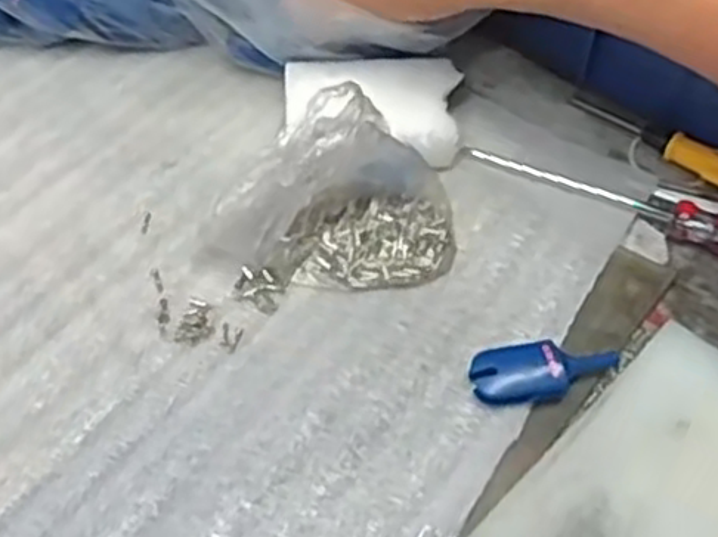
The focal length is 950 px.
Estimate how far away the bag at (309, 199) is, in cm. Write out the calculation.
Edges: (205, 285), (378, 112)
Physical span ≈ 10.3 cm
Apparent span = √((378 - 205)² + (285 - 112)²) = 245 px
Distance = focal length · physical span / apparent span = 950 · 10.3 / 245 = 39.9 cm
